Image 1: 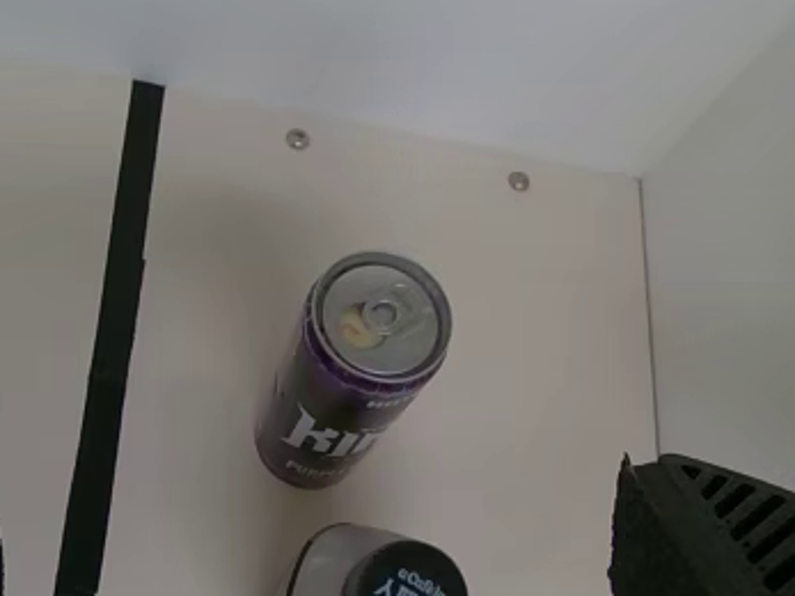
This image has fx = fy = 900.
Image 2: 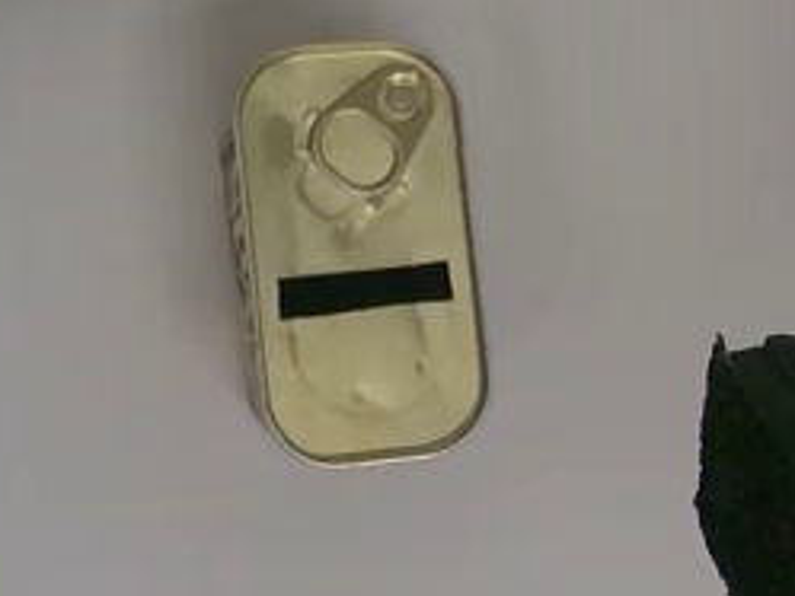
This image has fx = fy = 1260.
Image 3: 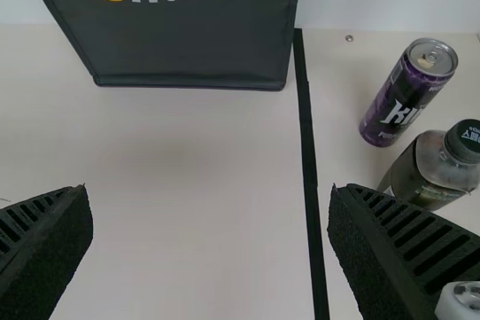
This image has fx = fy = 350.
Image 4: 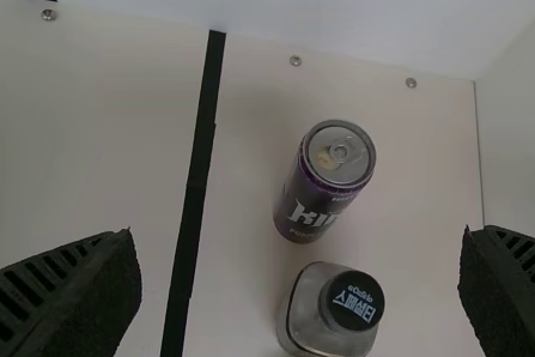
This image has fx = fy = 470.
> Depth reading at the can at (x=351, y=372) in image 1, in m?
approx. 0.332 m
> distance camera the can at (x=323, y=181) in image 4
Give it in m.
approx. 0.332 m
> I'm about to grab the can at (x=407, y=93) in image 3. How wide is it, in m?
approx. 0.056 m
